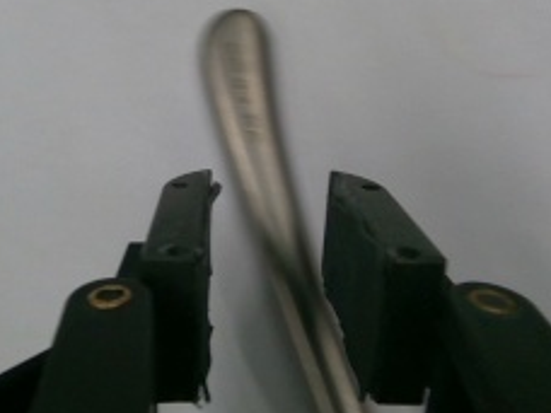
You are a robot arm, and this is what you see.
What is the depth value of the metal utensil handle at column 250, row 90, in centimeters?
Roughly 13.4 centimeters.

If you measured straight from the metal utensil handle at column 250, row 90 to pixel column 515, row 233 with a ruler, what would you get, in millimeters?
Roughly 73 millimeters.

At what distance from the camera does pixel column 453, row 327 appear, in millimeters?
Roughly 70 millimeters.

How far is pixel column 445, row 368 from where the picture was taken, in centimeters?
Roughly 7.3 centimeters.

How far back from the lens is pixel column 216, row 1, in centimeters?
Roughly 14.4 centimeters.

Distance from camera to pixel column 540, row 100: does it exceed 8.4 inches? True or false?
False.

